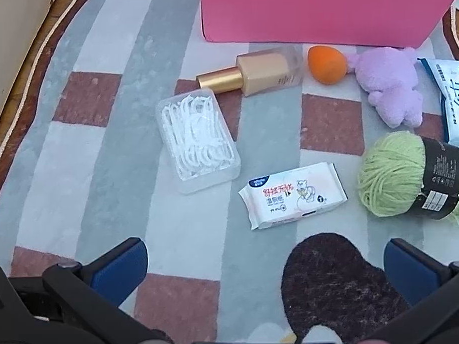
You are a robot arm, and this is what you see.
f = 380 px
Of the two, the green yarn ball near (x=418, y=174) and the empty pink box near (x=323, y=1), the one nearest the camera is the green yarn ball.
From the viewpoint of this photo, the orange sponge near (x=326, y=69) is 395mm away.
The width across the wipes pack near (x=292, y=194) works out to 44mm.
The estimated depth of the gold-capped bottle near (x=253, y=77) from the camera is 375mm.
Looking through the camera, the purple plush toy near (x=393, y=89) is about 387mm away.
Measured across, the orange sponge near (x=326, y=69) comes to 45mm.
